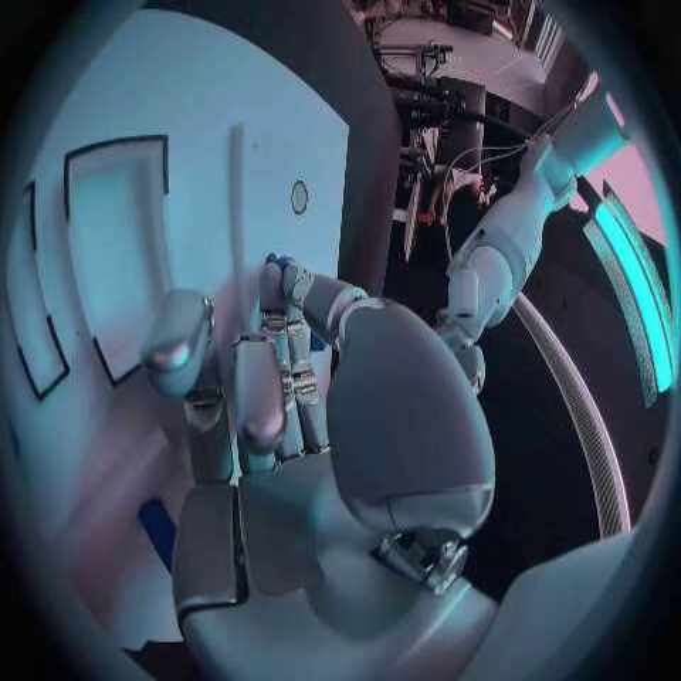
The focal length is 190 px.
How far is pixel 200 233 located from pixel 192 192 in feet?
0.059

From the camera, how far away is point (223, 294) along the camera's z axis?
0.104 m

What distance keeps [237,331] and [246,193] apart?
0.235 feet

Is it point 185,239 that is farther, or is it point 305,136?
point 305,136

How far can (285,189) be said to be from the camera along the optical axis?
0.404 feet

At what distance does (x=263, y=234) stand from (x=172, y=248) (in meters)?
0.061

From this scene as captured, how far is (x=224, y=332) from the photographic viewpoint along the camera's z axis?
112 millimetres

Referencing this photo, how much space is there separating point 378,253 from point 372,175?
185mm

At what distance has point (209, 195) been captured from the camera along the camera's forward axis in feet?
0.252

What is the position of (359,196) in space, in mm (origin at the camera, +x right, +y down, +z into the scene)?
(39, -181, 267)

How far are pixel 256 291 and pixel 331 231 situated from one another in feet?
0.400

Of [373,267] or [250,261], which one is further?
[373,267]

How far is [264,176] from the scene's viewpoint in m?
0.103

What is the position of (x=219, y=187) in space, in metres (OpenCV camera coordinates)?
(-0.063, -0.067, 0.081)

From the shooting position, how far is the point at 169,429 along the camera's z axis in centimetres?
8.2

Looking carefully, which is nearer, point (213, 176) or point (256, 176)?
point (213, 176)

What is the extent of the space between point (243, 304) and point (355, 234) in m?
0.229

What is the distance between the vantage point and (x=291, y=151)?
0.117m

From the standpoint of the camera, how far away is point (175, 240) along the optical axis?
6.7 centimetres

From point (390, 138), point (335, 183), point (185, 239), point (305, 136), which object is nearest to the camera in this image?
point (185, 239)

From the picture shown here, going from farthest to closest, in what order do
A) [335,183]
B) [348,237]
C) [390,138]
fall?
[390,138] > [348,237] > [335,183]

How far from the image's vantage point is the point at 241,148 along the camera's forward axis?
0.082 metres

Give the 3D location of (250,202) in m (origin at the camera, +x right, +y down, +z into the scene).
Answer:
(-0.052, -0.068, 0.100)
